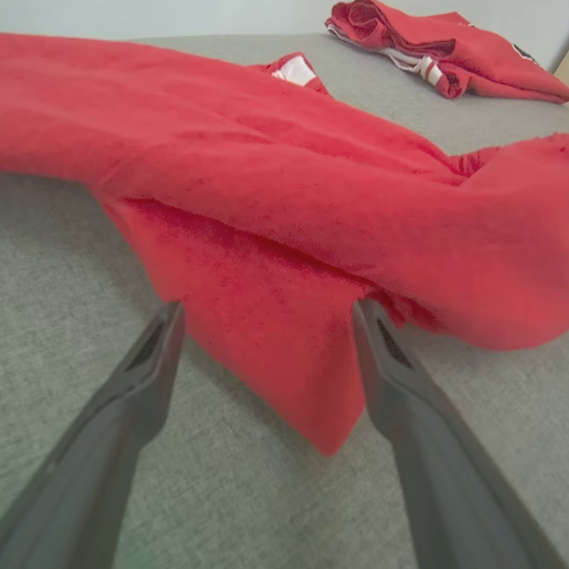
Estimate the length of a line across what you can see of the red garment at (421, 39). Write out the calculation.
Physical span ≈ 19.5 cm
Edge pixels: (351, 2), (535, 99)
Span in the image = √((535 - 351)² + (99 - 2)²) = 208 px
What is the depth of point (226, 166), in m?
0.12
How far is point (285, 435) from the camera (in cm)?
12.4
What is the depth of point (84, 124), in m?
0.13
